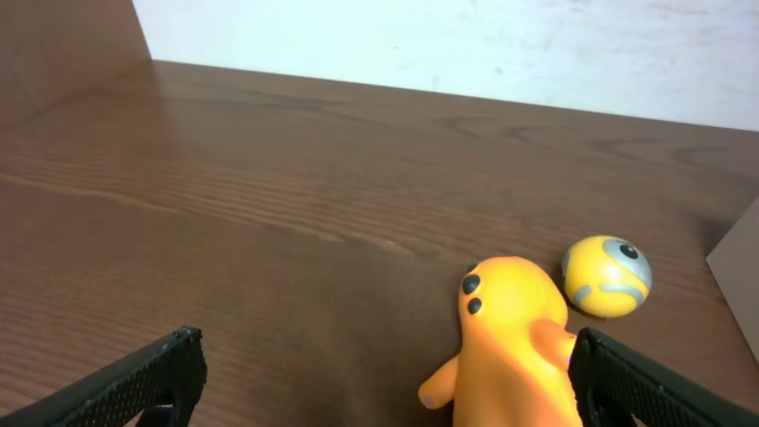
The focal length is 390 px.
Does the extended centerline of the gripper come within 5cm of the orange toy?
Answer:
no
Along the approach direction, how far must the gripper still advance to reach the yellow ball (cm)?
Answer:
Still 14.0cm.
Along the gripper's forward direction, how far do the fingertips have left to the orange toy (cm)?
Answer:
Close to 6.2cm.
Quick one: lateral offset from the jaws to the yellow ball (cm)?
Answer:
15.0cm to the right or so.
